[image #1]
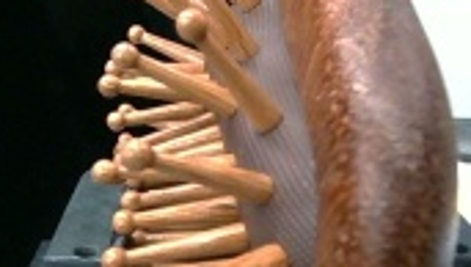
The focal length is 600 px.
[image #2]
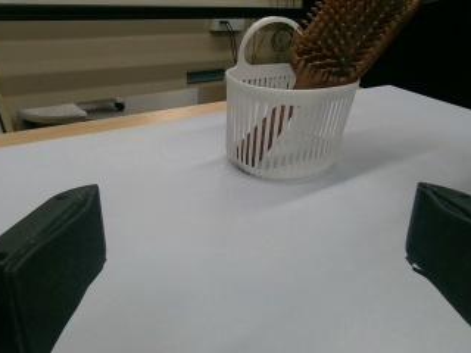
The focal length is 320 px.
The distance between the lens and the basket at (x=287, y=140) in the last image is 11.4 inches.
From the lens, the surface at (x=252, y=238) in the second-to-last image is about 3.4 inches away.
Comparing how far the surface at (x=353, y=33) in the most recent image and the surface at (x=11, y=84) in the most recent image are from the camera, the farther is the surface at (x=11, y=84) in the most recent image.
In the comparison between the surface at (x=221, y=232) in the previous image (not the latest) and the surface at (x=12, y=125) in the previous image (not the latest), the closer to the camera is the surface at (x=221, y=232) in the previous image (not the latest).
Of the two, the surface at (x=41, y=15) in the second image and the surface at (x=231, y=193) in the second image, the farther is the surface at (x=41, y=15) in the second image.
